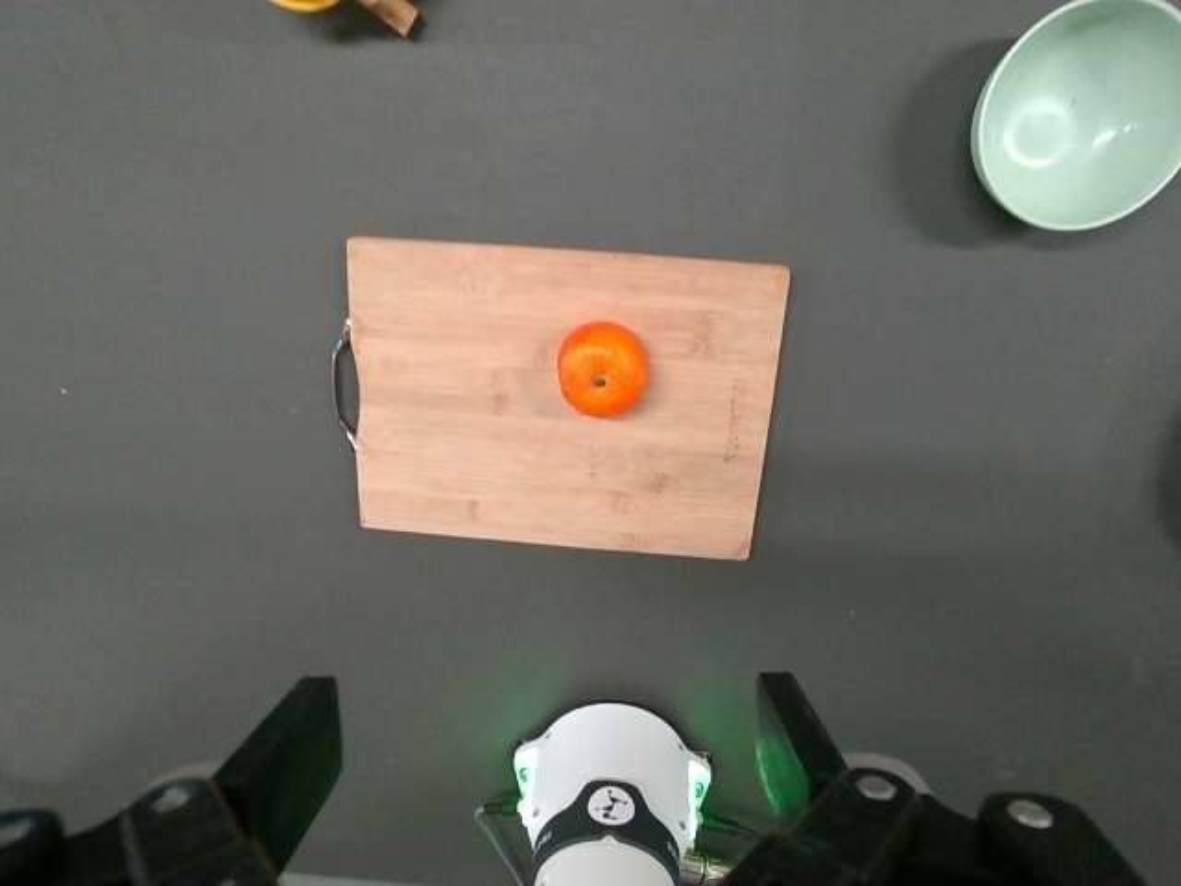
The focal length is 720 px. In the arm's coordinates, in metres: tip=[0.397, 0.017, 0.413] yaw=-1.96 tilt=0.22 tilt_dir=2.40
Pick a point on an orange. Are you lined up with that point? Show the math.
Orange: pixel (600, 355)
Going straight down, the gripper lands at: (619, 391)
Error right in the image ≈ -0.014 m
Error up in the image ≈ 0.026 m
Image right, in the arm's axes = (cos(yaw), sin(yaw)) = (cos(-1.96), sin(-1.96)) = (-0.379, -0.925)
Image up, in the arm's axes = (-sin(yaw), cos(yaw)) = (0.925, -0.379)
Move = error right * image right + error up * image up = -0.014 * (-0.379, -0.925) + 0.026 * (0.925, -0.379) = (0.029, 0.003) m
Goal = tip + move = (0.397, 0.017) + (0.029, 0.003) = (0.426, 0.020) m
Distance to move = sqrt(0.029^2 + 0.003^2) = 0.029 m
Lined up (within 0.02 m)? 0.029 >= 0.02, so no
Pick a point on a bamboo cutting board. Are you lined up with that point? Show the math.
Bamboo cutting board: pixel (473, 451)
Going straight down, the gripper lands at: (619, 391)
Error right in the image ≈ -0.121 m
Error up in the image ≈ -0.060 m
Image right, in the arm's axes = (cos(yaw), sin(yaw)) = (cos(-1.96), sin(-1.96)) = (-0.379, -0.925)
Image up, in the arm's axes = (-sin(yaw), cos(yaw)) = (0.925, -0.379)
Move = error right * image right + error up * image up = -0.121 * (-0.379, -0.925) + (-0.060) * (0.925, -0.379) = (-0.010, 0.135) m
Goal = tip + move = (0.397, 0.017) + (-0.010, 0.135) = (0.387, 0.152) m
Distance to move = sqrt((-0.010)^2 + 0.135^2) = 0.135 m
Lined up (within 0.02 m)? 0.135 >= 0.02, so no
